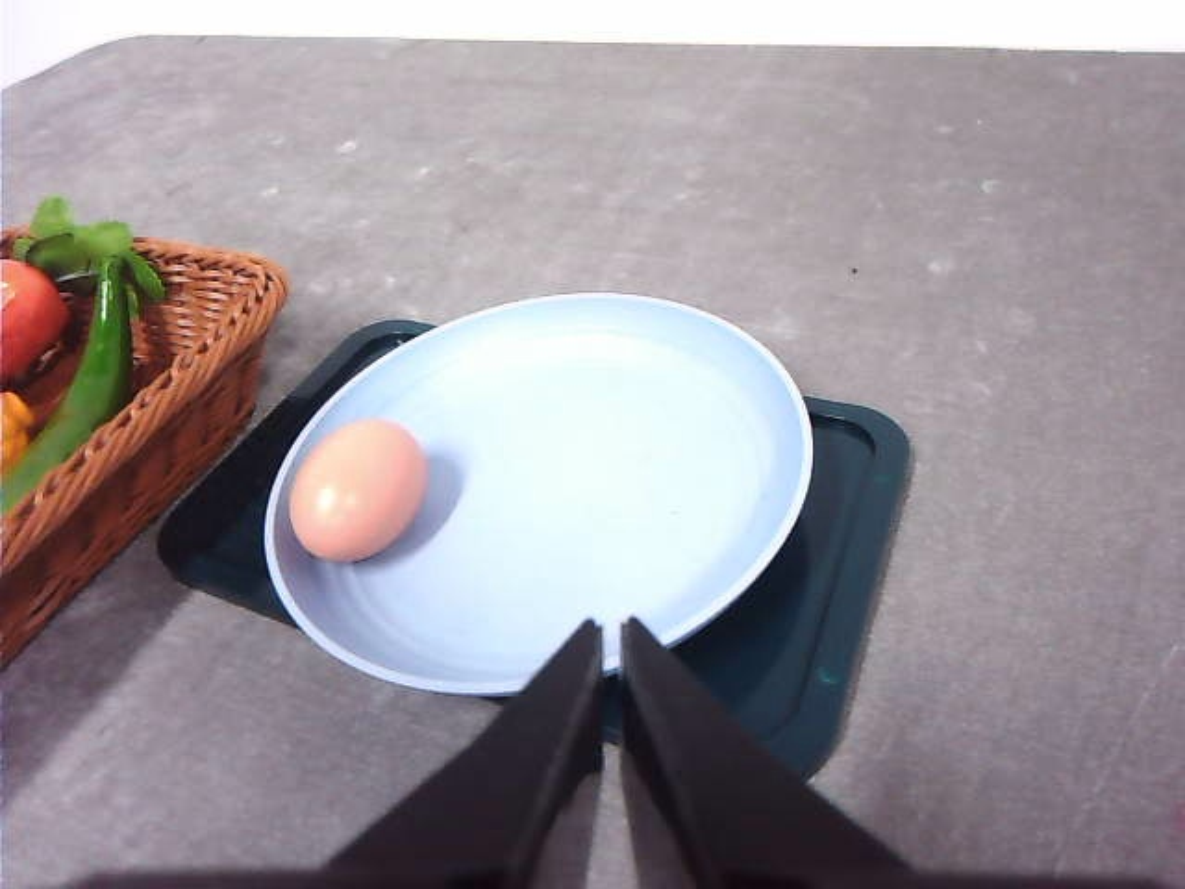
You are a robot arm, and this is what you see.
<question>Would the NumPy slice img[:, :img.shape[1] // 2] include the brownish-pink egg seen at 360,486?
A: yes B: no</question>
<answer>A</answer>
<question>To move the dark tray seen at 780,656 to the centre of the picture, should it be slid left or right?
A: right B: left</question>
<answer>B</answer>
